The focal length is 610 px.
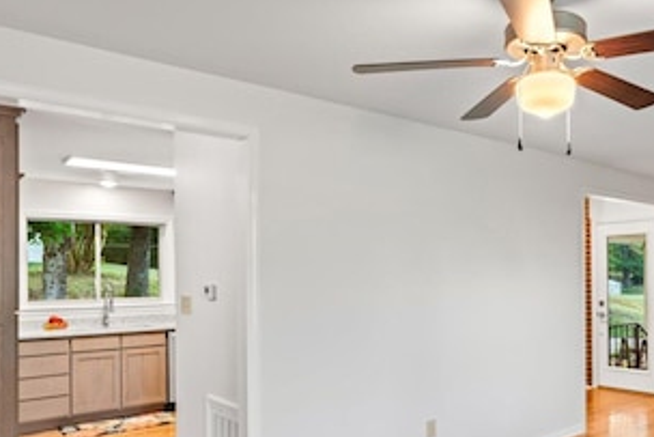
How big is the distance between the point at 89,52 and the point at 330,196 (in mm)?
1335

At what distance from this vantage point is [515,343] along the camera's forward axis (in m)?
4.46

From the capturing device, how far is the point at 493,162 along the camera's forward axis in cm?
448

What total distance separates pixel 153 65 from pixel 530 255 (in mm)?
2928

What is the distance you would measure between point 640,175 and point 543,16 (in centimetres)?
446

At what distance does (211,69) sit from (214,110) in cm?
20

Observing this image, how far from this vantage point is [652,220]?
6243 millimetres

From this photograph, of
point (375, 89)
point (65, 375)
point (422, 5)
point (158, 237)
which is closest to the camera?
point (422, 5)

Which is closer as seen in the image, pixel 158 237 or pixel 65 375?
pixel 65 375

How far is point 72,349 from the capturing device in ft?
20.4

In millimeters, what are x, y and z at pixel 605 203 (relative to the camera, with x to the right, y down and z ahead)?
(3319, -204, 6813)

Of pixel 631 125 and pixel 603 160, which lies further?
pixel 603 160

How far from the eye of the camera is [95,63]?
3122 millimetres

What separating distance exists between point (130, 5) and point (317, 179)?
1370 millimetres

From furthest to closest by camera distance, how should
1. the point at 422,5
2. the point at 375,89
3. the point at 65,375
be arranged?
the point at 65,375 > the point at 375,89 > the point at 422,5

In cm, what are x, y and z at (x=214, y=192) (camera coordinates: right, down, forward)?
(-66, -14, 411)

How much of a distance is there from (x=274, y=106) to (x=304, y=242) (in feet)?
2.48

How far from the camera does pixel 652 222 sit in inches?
246

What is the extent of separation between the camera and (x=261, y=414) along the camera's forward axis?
11.0 ft

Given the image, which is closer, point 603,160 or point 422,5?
point 422,5

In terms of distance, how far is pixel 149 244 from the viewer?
7553mm

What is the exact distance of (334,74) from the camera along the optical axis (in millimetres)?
3241

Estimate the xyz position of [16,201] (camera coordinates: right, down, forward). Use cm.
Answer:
(-170, -7, 403)
